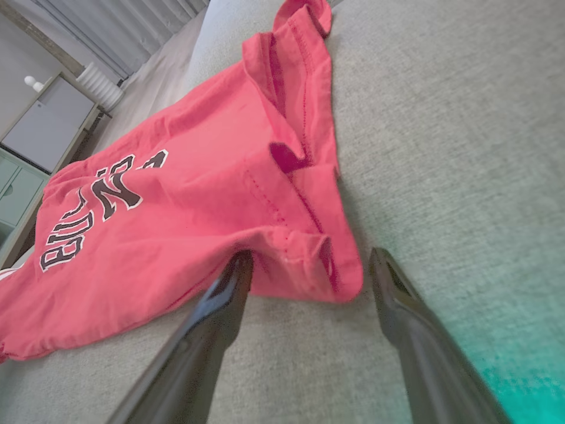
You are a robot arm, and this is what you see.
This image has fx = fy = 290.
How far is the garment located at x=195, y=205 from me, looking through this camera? Its depth is about 144 millimetres.
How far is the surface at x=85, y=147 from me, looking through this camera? Its depth is about 2749 millimetres.
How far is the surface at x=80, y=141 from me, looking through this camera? Its depth is about 2701 millimetres.
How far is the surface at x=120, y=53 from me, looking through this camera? Its depth is about 3320 millimetres.
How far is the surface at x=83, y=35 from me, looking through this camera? Its depth is about 3182 millimetres.
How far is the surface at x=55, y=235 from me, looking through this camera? Its depth is about 296 millimetres.
